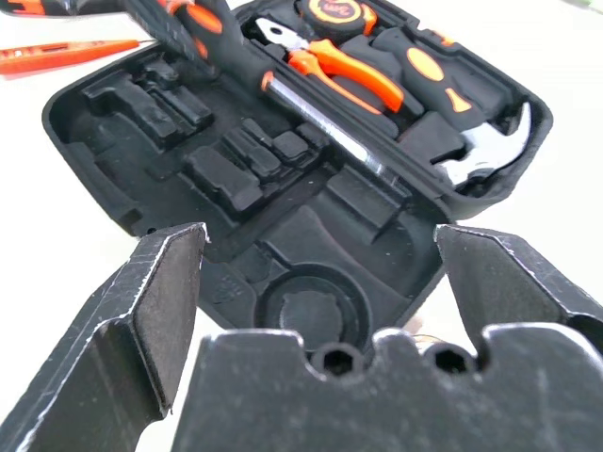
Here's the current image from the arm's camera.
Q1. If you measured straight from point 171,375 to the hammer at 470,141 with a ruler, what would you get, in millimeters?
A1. ~253 millimeters

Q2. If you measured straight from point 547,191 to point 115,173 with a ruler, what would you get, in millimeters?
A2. ~282 millimeters

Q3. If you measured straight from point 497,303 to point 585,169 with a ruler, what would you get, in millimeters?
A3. ~256 millimeters

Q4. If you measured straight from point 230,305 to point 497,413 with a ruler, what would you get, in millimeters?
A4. ~153 millimeters

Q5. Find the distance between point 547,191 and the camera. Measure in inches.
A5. ~9.8 inches

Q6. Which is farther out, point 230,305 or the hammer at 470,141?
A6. the hammer at 470,141

